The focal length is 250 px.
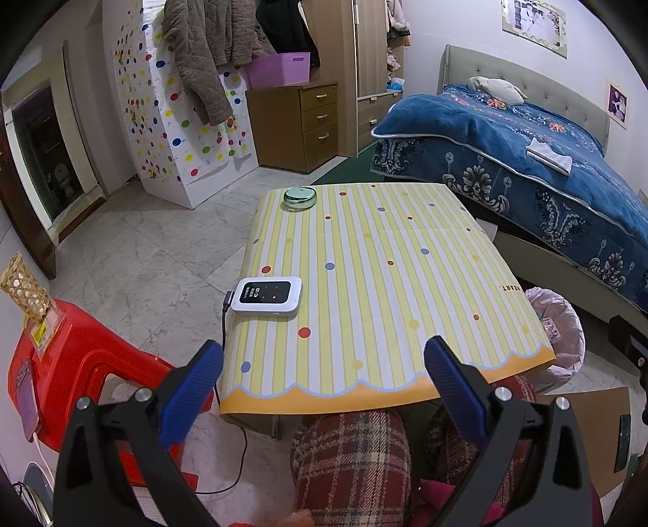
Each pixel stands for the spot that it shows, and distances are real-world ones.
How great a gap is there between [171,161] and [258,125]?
0.629 m

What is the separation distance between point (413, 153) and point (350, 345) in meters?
0.611

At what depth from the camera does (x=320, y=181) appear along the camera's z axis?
4.742ft

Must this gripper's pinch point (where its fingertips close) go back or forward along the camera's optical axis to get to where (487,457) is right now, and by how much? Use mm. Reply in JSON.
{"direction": "back", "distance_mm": 91}

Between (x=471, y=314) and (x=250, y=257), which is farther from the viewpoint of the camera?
(x=250, y=257)

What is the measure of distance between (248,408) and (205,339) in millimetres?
638

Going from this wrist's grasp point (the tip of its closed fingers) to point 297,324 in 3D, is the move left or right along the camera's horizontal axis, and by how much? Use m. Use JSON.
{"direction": "left", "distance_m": 0.032}

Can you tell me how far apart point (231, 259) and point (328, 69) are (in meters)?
1.375

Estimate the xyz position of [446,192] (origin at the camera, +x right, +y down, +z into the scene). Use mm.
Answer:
(301, -200, 534)

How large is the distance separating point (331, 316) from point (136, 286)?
1.122m

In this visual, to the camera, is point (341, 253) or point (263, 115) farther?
point (263, 115)

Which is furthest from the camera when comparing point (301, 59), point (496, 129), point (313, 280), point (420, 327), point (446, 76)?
point (446, 76)

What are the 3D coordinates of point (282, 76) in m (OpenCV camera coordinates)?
(-0.235, -1.143, 1.093)

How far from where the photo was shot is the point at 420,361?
0.267m

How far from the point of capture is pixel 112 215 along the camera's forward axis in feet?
5.050

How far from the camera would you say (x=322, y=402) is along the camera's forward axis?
24.3 cm

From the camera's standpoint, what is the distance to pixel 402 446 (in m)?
0.233

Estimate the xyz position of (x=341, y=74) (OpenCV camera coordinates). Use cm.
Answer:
(12.0, -129.6, 124.1)

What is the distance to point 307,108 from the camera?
1.232m

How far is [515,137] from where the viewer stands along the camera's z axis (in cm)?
50.7

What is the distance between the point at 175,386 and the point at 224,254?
42.75 inches

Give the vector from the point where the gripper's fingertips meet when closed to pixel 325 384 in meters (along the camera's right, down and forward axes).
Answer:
(0.002, 0.086, 0.127)

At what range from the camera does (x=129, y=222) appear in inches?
55.00

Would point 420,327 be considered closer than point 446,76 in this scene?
Yes

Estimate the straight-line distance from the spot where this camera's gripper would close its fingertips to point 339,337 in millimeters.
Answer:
172

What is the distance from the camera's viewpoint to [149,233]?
1.262 meters

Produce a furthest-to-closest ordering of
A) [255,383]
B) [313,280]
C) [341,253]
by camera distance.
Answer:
[341,253]
[313,280]
[255,383]
